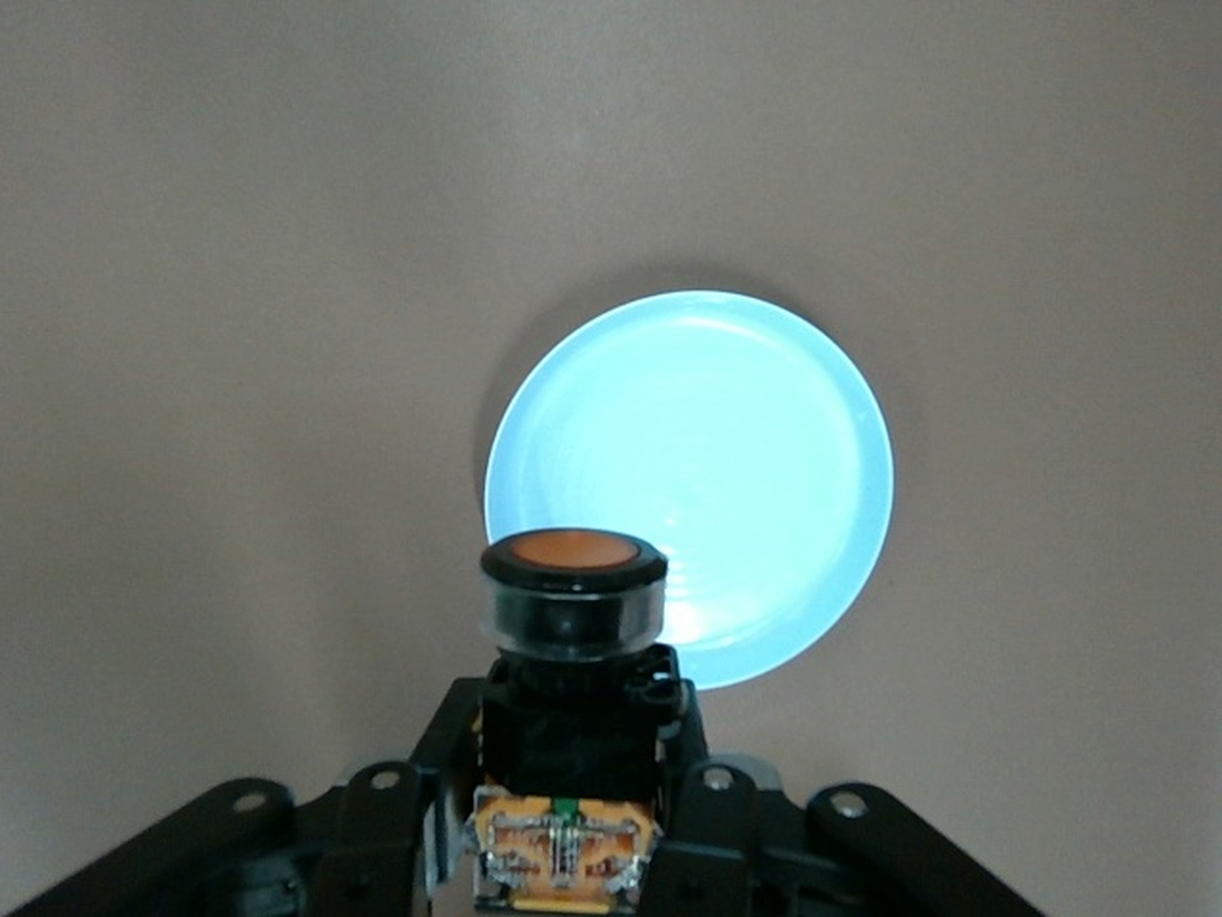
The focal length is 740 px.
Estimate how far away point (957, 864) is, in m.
0.10
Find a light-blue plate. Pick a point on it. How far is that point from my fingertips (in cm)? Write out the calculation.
Where the fingertips would meet: at (570, 746), depth ≈ 16.4 cm
Light-blue plate: at (726, 459), depth ≈ 34.2 cm
Forward = object depth - fingertip depth = 34.2 - 16.4 = 17.8 cm
Right of the fingertips ≈ 6.1 cm
Down from the fingertips ≈ -6.6 cm
Distance = √(forward² + right² + down²) = √(17.8² + 6.1² + (-6.6)²) = 19.9 cm
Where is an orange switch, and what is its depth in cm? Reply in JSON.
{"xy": [571, 650], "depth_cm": 12.8}
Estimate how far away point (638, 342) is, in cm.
32.1
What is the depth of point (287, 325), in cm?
31.1
